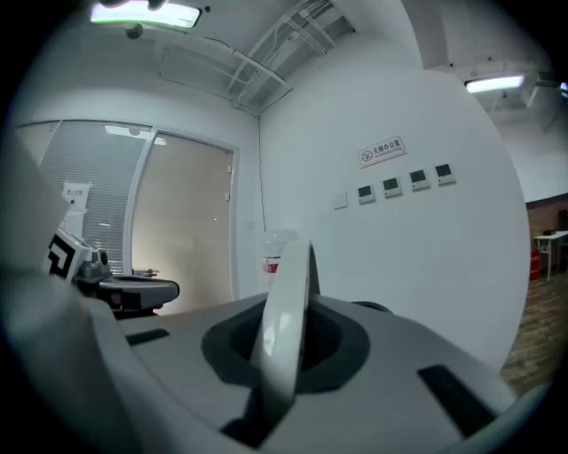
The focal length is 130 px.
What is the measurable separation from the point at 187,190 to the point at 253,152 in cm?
92.4

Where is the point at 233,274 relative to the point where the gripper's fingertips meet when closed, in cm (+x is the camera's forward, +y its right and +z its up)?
(111.8, -52.2, -42.3)

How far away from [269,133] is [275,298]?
1.775 m

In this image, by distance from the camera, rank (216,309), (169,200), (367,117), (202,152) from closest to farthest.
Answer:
1. (216,309)
2. (367,117)
3. (169,200)
4. (202,152)

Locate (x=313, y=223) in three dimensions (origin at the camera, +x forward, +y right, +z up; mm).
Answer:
(888, 176, 22)

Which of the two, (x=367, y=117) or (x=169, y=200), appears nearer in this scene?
(x=367, y=117)

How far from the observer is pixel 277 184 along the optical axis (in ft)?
3.975

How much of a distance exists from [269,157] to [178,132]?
1038mm

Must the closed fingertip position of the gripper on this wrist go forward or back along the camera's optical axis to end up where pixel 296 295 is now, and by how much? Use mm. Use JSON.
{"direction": "back", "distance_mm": 25}

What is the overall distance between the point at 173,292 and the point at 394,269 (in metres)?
0.762

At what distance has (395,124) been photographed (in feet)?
1.617

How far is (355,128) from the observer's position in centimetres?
66.9

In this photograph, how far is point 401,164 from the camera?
1.633 feet

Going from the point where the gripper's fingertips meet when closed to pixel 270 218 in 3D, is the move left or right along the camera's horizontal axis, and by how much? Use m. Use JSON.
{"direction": "left", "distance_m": 0.157}

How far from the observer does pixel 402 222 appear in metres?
0.503

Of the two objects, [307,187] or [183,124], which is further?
[183,124]

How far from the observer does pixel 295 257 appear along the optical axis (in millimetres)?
114

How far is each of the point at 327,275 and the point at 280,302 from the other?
79.1cm

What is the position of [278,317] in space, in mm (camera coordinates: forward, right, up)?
(68, -5, -52)

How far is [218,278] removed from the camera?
1.145m

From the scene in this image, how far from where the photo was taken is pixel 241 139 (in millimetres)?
1487

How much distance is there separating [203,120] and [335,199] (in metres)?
1.769

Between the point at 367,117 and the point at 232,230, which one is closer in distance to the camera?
the point at 367,117

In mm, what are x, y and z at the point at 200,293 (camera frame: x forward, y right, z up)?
(1012, -792, -607)

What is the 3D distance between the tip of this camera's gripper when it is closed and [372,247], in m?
0.663

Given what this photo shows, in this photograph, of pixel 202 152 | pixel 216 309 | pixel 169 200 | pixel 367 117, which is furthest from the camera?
pixel 202 152

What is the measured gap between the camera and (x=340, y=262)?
28.62 inches
